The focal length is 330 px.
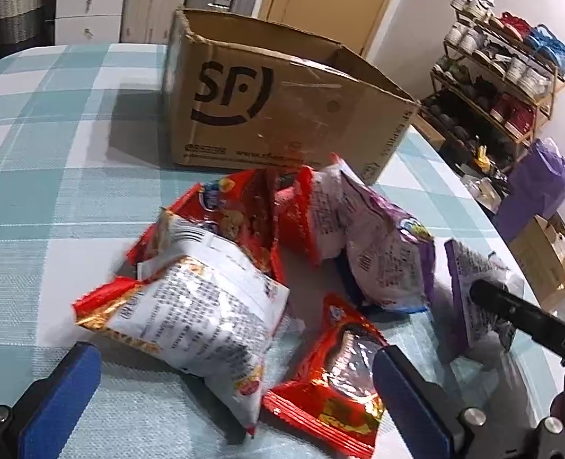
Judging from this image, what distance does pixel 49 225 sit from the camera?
17.2 centimetres

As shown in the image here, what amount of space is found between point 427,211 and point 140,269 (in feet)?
1.03

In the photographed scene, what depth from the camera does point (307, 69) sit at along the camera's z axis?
208 mm

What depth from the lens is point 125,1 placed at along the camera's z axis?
115.4cm

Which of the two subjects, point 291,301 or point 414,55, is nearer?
point 291,301

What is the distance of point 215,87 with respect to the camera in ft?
0.66

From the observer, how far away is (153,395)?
0.436ft

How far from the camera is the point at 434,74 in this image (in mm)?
1537

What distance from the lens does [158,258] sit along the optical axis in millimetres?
136

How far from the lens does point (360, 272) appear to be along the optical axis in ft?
0.62

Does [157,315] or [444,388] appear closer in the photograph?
[157,315]

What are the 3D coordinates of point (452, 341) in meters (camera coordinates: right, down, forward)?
(0.142, 0.087, 0.230)

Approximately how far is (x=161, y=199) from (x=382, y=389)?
18.9 centimetres

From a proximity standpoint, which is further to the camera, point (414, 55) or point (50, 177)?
point (414, 55)

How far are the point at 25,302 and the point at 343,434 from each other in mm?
185

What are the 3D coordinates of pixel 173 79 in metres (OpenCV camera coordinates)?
(-0.085, -0.125, 0.237)

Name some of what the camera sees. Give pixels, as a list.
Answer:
- shoe rack [505,78]
- purple bag [539,189]

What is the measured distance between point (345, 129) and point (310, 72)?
61 mm
